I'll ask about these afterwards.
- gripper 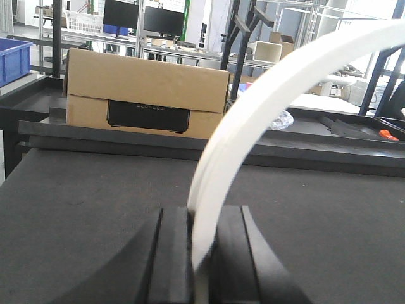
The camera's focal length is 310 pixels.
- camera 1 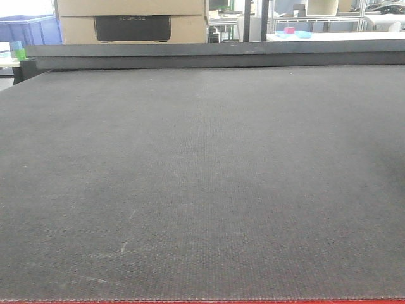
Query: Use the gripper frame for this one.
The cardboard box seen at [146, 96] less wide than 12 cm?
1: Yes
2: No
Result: 2
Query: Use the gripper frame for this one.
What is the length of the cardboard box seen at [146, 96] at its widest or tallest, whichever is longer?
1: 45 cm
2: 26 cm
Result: 1
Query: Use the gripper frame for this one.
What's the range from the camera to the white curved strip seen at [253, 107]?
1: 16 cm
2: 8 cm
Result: 2
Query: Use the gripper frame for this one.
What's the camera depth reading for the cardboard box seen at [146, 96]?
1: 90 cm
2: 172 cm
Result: 1
